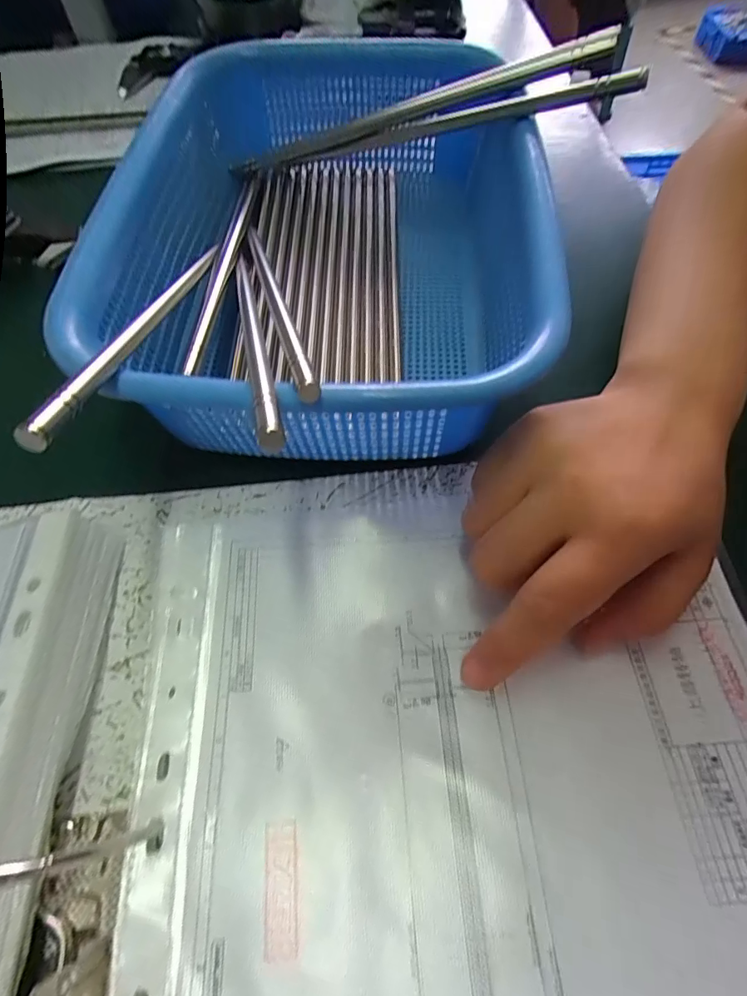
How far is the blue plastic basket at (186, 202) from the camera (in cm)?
25.2
